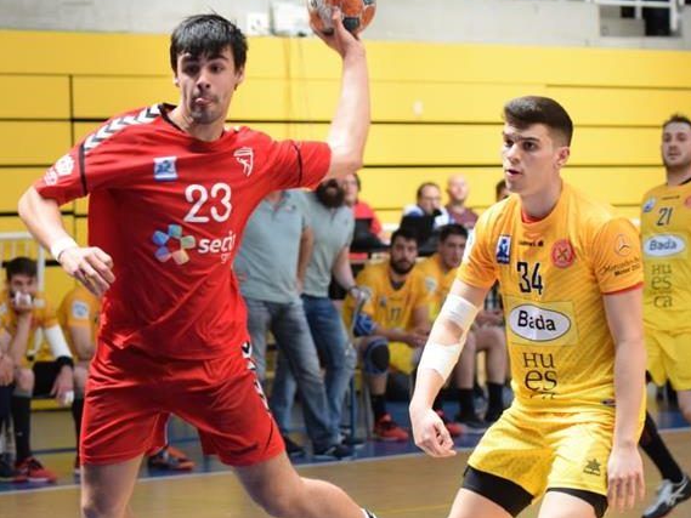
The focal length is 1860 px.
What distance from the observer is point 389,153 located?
18086mm

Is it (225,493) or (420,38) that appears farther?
(420,38)

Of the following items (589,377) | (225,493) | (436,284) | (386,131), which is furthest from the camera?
(386,131)

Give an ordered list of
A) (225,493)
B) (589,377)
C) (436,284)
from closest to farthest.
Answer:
1. (589,377)
2. (225,493)
3. (436,284)

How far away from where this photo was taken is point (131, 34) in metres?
16.5

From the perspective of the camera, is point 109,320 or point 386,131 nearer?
point 109,320

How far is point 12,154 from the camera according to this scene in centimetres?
1587

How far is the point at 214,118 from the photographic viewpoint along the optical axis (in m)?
5.51

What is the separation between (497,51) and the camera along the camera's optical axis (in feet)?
61.4

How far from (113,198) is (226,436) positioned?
2.67 feet

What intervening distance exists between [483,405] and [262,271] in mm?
3751

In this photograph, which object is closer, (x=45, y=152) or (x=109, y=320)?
(x=109, y=320)

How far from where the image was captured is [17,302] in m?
12.0

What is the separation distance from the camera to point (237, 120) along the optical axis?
56.3 ft

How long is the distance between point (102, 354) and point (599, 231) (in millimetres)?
1563

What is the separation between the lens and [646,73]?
19886 millimetres

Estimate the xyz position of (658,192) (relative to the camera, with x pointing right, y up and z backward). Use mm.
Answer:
(1616, 344, -9657)

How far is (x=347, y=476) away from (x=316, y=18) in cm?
620

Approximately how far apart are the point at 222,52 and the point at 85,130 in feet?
36.1

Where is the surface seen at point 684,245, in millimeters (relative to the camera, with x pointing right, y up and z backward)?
(1709, 67, -9444)

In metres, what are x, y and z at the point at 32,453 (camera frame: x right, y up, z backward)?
(-2.19, -1.36, -12.87)

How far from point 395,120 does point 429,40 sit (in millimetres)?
889

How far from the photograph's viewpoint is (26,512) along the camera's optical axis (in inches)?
407
